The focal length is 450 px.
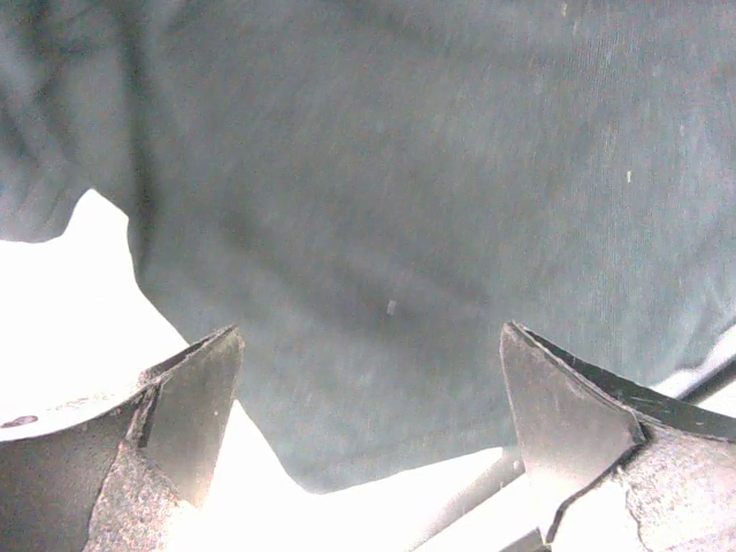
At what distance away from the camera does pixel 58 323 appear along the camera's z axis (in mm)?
187

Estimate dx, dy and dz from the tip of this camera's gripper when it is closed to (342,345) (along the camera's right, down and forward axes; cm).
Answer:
(-1.1, 0.8, 2.8)

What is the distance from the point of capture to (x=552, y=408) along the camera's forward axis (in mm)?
106

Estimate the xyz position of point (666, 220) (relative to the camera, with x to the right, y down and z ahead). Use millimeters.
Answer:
(92, -18, 140)

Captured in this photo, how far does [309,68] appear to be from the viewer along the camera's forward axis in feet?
0.416

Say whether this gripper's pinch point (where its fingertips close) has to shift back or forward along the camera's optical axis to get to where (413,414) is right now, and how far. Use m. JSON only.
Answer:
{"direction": "forward", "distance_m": 0.045}

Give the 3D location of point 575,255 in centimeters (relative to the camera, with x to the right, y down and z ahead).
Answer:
(6.7, -0.7, 14.9)

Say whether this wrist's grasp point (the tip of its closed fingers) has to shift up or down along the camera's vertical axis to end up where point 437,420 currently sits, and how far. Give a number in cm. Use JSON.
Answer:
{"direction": "down", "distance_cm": 4.3}

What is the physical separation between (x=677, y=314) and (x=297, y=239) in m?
0.136

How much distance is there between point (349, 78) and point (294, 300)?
80mm

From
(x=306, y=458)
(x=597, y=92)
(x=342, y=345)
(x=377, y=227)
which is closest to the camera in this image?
(x=597, y=92)

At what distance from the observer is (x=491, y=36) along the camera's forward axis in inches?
4.66

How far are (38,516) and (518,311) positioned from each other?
0.464 ft

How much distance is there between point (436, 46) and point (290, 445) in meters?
0.179

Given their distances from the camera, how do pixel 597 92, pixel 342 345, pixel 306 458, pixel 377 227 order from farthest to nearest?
pixel 306 458 → pixel 342 345 → pixel 377 227 → pixel 597 92

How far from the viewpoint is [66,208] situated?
15.7cm

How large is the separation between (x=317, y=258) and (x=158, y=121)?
0.216 ft

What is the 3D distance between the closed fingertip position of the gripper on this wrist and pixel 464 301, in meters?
0.037

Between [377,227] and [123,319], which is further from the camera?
[123,319]

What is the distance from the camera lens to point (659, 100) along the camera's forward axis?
0.123m

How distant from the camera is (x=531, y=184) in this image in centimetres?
13.8

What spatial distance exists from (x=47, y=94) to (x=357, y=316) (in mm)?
122

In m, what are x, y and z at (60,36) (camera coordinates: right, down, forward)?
(-0.090, -0.069, 0.127)

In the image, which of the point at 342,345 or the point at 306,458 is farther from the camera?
the point at 306,458

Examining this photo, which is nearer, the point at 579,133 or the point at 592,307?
the point at 579,133

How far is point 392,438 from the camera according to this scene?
8.03 inches

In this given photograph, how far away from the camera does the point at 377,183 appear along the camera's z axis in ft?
0.467
